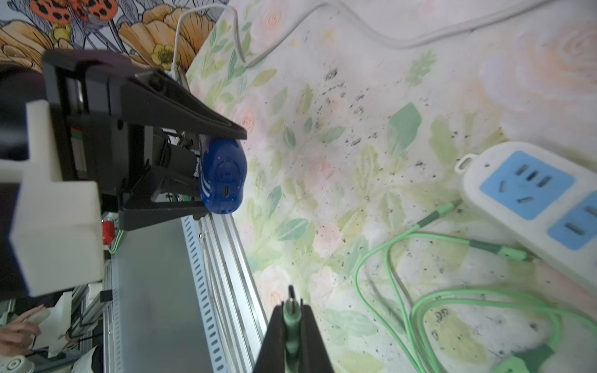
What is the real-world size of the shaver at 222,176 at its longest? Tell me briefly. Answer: Looks like 57mm.
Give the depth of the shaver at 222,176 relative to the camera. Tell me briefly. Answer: I'd estimate 160mm.
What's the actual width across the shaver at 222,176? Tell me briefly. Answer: Around 36mm across.
